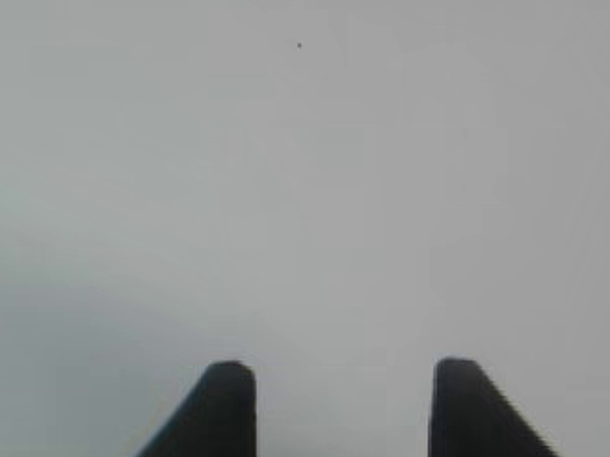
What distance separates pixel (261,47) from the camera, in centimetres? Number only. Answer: 33.4
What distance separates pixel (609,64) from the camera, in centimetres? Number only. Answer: 36.1
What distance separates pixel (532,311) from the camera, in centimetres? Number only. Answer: 34.9
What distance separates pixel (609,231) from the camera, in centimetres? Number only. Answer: 35.7
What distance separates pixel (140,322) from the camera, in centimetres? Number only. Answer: 31.9
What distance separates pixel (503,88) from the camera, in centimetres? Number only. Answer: 35.2
